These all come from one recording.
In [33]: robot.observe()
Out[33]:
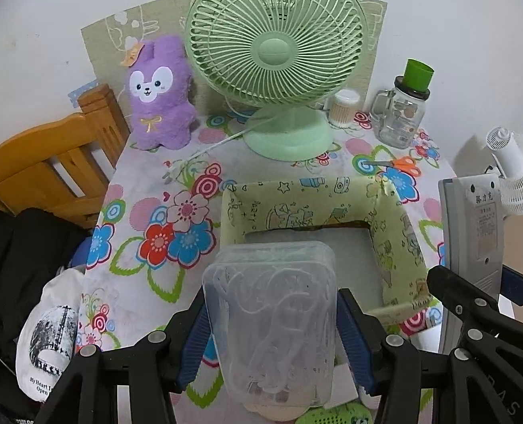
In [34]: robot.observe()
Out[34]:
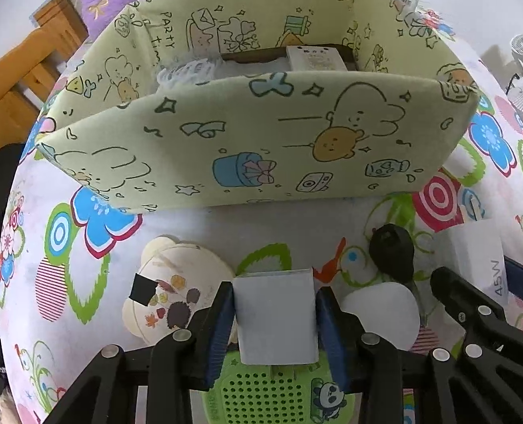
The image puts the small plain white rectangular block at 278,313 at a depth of 0.104 m.
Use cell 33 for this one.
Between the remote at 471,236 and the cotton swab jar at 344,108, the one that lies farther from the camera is the cotton swab jar.
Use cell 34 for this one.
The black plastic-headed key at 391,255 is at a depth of 0.138 m.
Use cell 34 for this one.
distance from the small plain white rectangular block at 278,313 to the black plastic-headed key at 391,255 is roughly 0.084 m
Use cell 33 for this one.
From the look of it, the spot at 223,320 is 0.102 m from the camera.
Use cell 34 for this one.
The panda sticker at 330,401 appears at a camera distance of 0.108 m.
